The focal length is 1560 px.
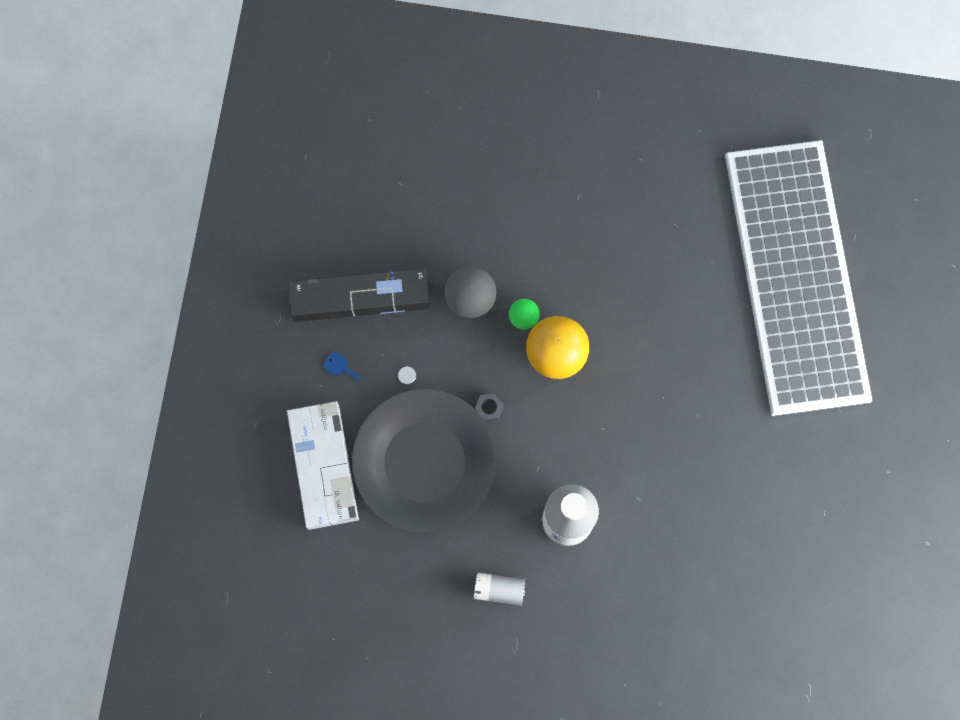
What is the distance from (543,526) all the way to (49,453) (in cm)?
105.1

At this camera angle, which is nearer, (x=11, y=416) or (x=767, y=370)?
(x=767, y=370)

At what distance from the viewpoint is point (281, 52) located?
212.9 cm

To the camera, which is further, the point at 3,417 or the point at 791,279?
the point at 3,417

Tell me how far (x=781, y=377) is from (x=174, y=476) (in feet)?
2.60

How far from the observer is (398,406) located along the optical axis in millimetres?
2008

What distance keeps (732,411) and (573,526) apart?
0.30 metres

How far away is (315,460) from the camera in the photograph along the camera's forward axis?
77.96 inches

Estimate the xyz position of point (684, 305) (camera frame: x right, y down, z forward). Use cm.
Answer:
(26.9, -7.2, 205.2)

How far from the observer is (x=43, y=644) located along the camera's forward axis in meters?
2.58

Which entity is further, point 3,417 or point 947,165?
point 3,417

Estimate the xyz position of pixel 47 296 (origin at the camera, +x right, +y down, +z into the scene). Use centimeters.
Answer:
(-75.0, -11.0, 270.5)

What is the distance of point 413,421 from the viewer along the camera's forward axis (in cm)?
201.6

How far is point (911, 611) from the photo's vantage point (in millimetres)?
1967

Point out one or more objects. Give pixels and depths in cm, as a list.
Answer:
- keyboard [797,278]: 204.2 cm
- plate [424,460]: 200.6 cm

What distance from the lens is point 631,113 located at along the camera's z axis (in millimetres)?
2109

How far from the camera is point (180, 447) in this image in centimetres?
201.6

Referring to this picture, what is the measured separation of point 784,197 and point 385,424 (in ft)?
1.99
